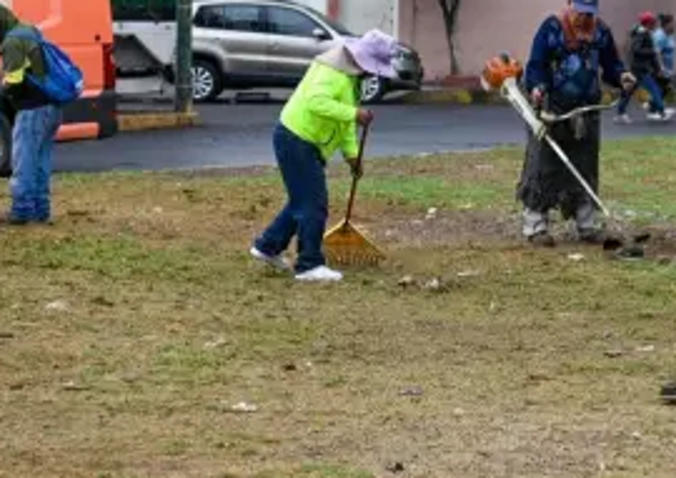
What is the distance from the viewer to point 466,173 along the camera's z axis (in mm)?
22596

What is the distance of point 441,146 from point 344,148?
13.0 m

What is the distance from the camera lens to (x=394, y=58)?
1472cm

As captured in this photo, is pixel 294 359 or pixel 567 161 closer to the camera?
pixel 294 359

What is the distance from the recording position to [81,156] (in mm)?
26220

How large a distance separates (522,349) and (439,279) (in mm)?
2735

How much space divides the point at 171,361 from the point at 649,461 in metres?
3.09

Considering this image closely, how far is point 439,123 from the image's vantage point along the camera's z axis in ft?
106

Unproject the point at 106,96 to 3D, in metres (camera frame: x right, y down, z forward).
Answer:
(-2.09, -1.29, 23.54)

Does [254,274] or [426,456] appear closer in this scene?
[426,456]

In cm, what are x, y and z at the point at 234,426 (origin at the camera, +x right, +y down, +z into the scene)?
(-40, 72, 1005)

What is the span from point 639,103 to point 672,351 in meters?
25.1

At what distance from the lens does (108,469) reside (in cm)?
910

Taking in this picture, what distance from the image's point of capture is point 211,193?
797 inches

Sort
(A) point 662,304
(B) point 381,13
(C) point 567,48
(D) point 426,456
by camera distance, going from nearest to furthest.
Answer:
(D) point 426,456
(A) point 662,304
(C) point 567,48
(B) point 381,13

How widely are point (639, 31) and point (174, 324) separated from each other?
22.6m

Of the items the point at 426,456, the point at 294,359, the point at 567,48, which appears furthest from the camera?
the point at 567,48

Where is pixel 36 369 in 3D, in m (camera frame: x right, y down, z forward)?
(-1.33, 0.57, 11.52)

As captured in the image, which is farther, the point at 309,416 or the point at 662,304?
the point at 662,304

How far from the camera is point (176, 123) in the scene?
32.3 m

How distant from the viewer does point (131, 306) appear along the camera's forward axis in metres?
13.6

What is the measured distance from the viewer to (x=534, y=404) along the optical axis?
10.7 metres

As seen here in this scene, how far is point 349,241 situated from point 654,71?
19337 mm
